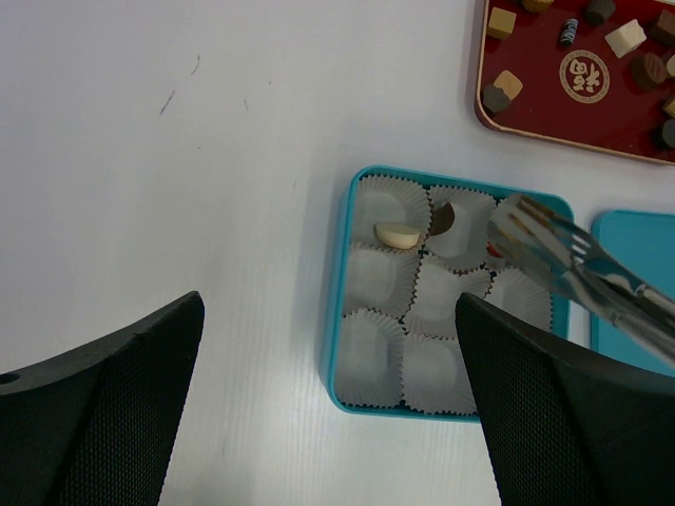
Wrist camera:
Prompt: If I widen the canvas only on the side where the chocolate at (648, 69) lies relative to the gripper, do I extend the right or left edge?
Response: Right

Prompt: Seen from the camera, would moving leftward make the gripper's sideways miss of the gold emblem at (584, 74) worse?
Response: Yes

